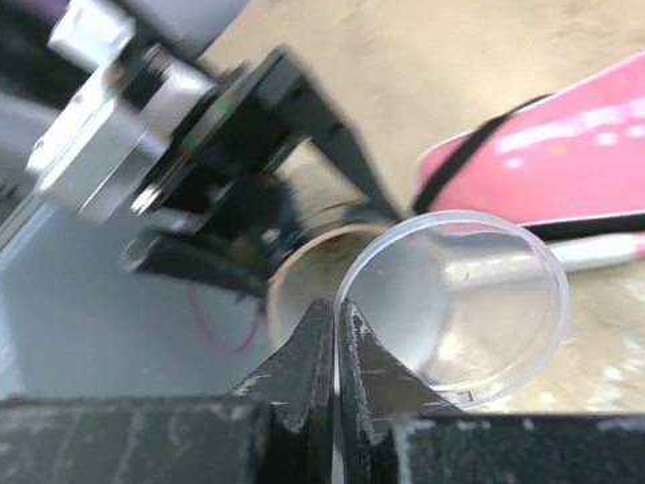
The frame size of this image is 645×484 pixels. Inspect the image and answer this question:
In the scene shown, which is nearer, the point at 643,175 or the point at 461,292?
the point at 461,292

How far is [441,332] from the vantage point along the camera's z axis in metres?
0.192

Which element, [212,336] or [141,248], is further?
[212,336]

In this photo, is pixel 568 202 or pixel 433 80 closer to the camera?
pixel 568 202

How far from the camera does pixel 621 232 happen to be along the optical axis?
414 mm

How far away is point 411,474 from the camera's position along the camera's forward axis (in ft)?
0.104

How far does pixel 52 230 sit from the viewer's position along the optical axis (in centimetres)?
84.3

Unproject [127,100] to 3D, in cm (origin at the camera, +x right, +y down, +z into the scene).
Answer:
(-6.4, -4.6, 17.3)

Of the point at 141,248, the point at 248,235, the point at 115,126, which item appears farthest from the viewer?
the point at 248,235

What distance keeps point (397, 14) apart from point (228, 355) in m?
0.440

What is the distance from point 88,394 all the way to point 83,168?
0.620 meters

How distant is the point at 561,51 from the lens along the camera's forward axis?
1.623ft

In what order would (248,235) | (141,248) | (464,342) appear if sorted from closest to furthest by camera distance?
1. (464,342)
2. (141,248)
3. (248,235)

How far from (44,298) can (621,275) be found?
777 millimetres

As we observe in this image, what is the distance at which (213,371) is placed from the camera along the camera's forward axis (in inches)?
23.72

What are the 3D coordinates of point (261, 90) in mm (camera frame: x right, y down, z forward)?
(-25, -62, 217)

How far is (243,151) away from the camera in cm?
25.1

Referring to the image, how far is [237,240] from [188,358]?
1.231 feet

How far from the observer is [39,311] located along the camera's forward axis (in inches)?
31.72

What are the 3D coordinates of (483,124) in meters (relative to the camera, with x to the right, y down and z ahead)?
(0.152, -0.111, 0.490)

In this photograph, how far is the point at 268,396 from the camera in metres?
0.080

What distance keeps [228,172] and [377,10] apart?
1.500 feet

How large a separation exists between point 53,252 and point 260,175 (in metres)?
0.669
